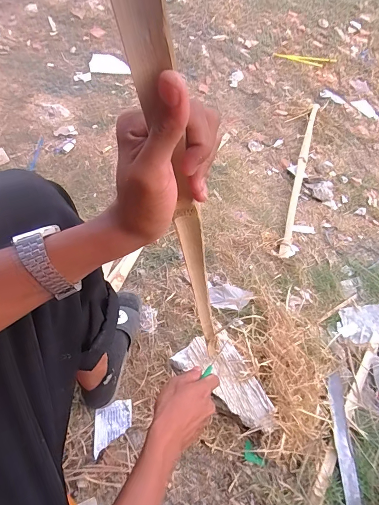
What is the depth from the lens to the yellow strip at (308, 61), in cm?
144.8
